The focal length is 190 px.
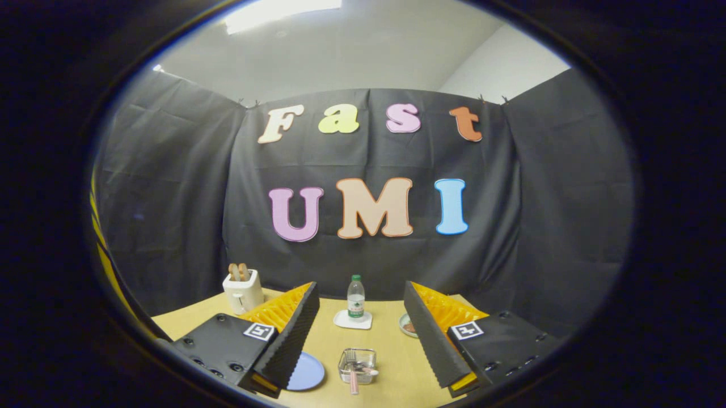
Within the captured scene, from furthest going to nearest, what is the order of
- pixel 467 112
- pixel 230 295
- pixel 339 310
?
pixel 467 112 → pixel 339 310 → pixel 230 295

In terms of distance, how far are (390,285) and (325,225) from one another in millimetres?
466

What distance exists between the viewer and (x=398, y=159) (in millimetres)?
885

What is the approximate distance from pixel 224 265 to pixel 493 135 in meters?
1.881

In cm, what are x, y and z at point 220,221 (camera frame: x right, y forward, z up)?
(-89.1, 87.3, -6.8)

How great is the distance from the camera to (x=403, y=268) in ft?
2.768

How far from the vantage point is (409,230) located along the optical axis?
0.856 meters

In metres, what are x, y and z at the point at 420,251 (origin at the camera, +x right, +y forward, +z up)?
(0.252, 0.846, -0.218)

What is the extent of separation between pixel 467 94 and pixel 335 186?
4.337 ft

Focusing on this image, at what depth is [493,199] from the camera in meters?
0.790

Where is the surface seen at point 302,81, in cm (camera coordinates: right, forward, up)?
(-57.7, 116.7, 132.3)

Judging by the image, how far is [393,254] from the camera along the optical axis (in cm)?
85.4

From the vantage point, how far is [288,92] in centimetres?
117.1

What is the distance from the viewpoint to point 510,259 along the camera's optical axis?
0.752m

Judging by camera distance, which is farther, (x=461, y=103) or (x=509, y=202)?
(x=461, y=103)

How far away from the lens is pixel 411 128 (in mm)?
895

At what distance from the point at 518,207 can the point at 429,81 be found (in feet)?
4.538

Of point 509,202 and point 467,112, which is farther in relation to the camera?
point 467,112

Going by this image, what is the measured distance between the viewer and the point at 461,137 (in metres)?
0.867

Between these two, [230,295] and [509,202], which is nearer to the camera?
[230,295]

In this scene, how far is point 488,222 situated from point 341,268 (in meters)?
0.774

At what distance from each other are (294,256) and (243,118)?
3.883ft

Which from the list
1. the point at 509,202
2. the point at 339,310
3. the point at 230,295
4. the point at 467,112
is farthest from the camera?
the point at 467,112
